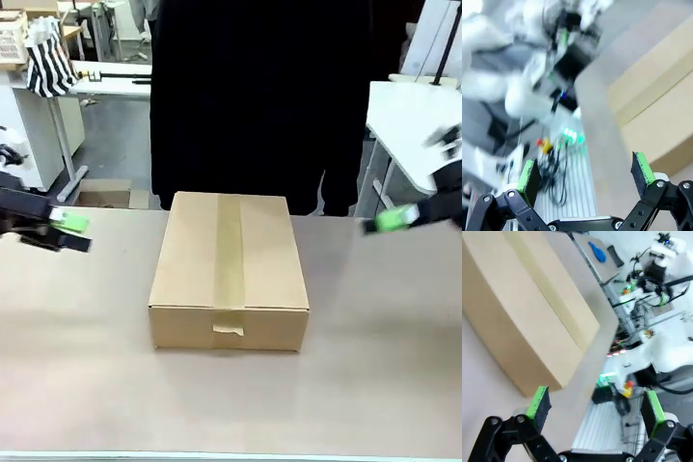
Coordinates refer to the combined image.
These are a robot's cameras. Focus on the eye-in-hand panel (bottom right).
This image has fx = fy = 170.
Depth of the box at (514, 303) from the viewer? (in cm)
25.0

Order pixel (608, 329) and pixel (619, 265) by distance to the camera: which is closest?
pixel (608, 329)

between pixel (647, 325) and pixel (468, 241) which is further from camera
pixel (647, 325)

Find the distance between pixel (475, 382) and the camera. (in cm)
25.9

